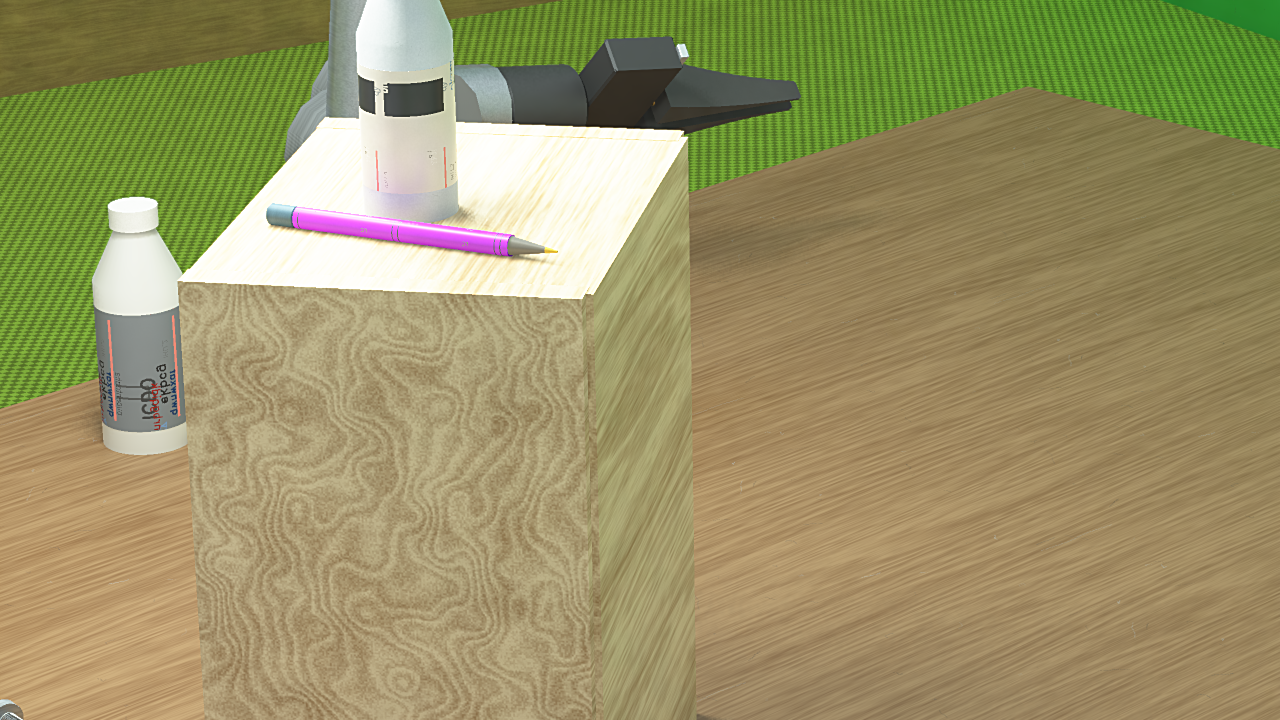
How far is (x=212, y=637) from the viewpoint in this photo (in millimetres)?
1824

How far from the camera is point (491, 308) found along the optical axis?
1742 millimetres

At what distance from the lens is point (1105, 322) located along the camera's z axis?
8.638ft

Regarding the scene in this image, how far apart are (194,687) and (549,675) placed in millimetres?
376

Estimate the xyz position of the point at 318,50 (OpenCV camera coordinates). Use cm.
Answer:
(-50.2, -48.3, 617.7)

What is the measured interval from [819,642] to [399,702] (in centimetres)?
39.8

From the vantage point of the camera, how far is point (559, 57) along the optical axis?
6.114 metres

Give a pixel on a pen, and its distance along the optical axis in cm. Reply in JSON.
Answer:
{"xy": [401, 231], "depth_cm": 180.6}

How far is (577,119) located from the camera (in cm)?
259.7

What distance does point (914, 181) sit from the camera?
293.0cm

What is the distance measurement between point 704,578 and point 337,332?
530 mm

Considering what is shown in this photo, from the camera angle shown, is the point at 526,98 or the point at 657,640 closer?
the point at 657,640

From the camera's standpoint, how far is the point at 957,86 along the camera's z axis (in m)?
5.924

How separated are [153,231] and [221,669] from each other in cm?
63.3

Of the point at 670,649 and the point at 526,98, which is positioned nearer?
the point at 670,649

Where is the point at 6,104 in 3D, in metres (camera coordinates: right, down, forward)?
(-0.949, -0.383, 5.928)

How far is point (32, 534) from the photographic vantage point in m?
2.322
